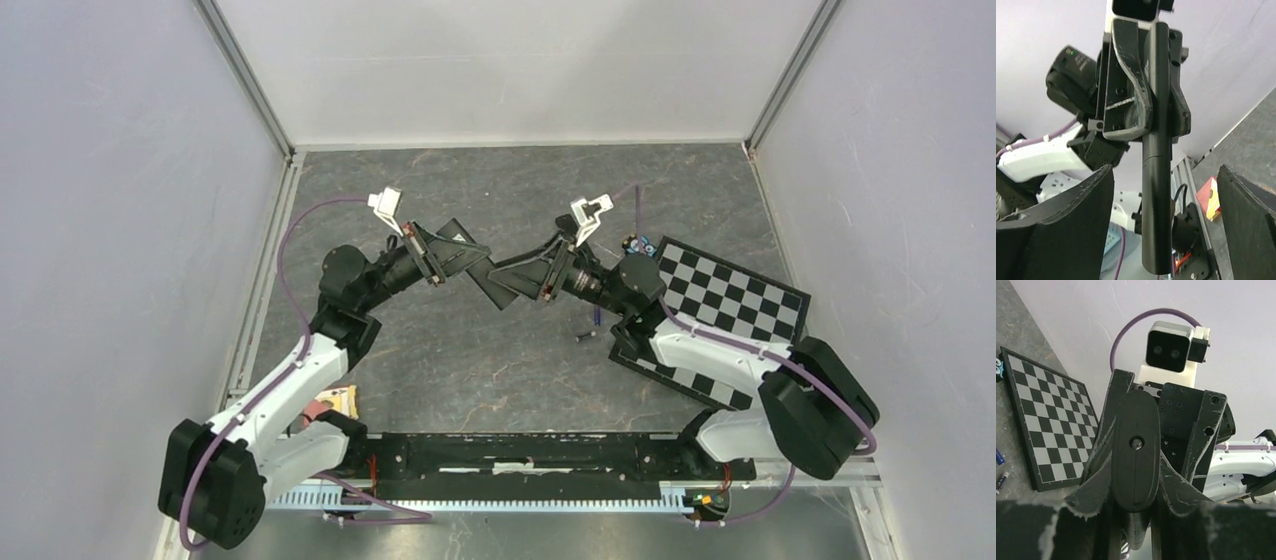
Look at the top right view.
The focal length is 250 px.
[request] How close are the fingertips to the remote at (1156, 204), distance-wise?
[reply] About 0.023 m.
